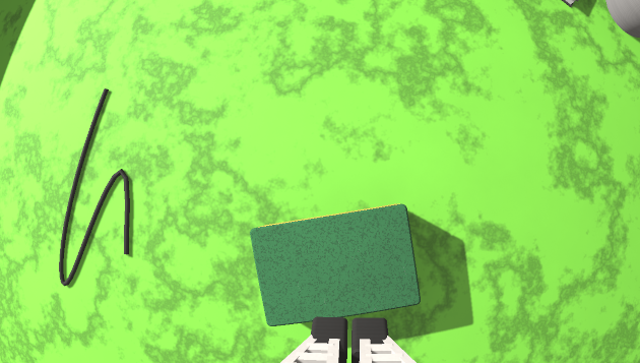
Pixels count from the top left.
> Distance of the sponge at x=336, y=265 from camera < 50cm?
yes
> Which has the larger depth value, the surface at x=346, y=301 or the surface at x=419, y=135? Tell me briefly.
The surface at x=419, y=135, by depth.
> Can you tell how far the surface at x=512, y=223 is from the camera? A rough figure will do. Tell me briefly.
I'd say 24cm.
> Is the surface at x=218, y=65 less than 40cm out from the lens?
yes
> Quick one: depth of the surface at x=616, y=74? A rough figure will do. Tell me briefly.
24cm or so.
